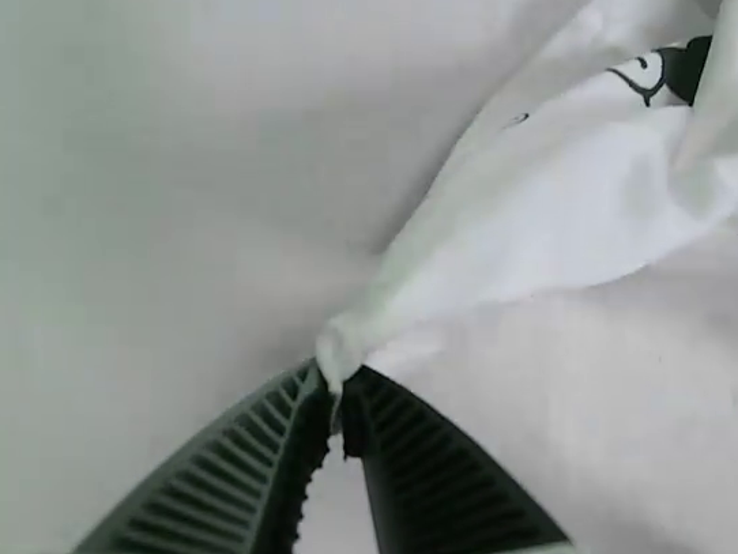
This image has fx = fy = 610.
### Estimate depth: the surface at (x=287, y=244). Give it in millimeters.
Around 288 mm.

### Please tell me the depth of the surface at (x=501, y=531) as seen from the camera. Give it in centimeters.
Around 8.6 cm.

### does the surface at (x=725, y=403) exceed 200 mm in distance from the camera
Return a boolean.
True

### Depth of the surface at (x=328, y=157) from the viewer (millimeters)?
Around 278 mm.

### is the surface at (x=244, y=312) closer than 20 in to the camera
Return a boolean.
True

